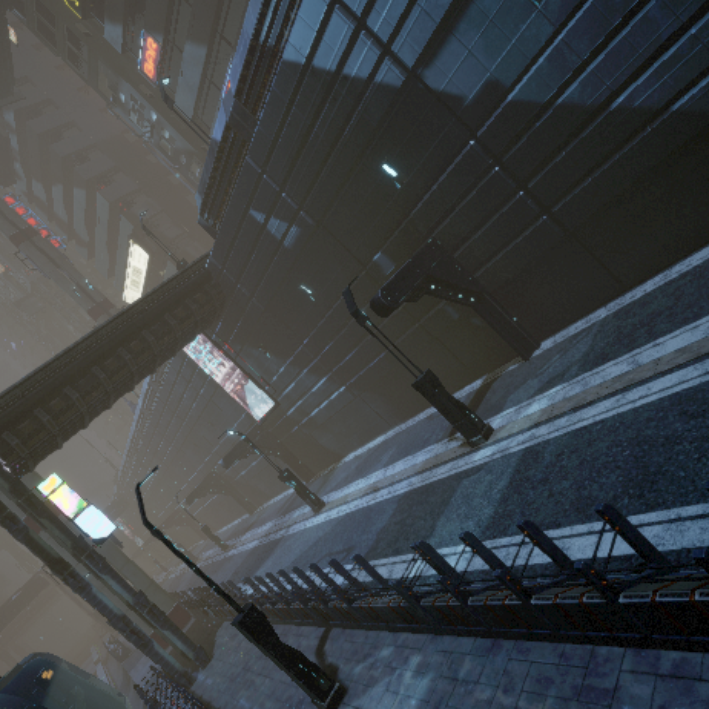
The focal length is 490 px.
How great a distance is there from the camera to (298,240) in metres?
19.5

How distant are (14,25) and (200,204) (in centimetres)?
4699

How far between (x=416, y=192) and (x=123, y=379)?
45.3 feet

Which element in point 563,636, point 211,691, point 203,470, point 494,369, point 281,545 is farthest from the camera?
point 203,470

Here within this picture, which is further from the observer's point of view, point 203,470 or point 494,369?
point 203,470

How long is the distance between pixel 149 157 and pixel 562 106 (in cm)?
4849

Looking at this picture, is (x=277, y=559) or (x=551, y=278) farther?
(x=277, y=559)

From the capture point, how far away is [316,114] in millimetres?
16141

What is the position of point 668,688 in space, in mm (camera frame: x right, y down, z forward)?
(3115, 3355, 4901)

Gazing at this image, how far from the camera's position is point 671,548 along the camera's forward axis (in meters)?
6.29

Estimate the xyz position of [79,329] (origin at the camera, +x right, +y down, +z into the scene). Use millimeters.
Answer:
(-40882, -3586, 69762)

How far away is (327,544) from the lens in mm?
17094

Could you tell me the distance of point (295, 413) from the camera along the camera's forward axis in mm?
27232

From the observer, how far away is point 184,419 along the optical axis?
1451 inches

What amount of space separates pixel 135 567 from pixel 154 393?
16.1 meters

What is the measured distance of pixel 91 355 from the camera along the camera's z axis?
19.0 m

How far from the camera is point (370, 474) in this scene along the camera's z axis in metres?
20.0

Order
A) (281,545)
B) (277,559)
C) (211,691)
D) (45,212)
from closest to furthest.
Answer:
1. (211,691)
2. (277,559)
3. (281,545)
4. (45,212)

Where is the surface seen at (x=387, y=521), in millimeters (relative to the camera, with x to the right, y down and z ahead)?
(938, 5031, 14413)

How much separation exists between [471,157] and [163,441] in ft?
121

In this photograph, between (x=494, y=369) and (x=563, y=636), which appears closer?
(x=563, y=636)

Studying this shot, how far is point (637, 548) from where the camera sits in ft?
19.0

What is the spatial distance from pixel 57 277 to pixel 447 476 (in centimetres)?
4050
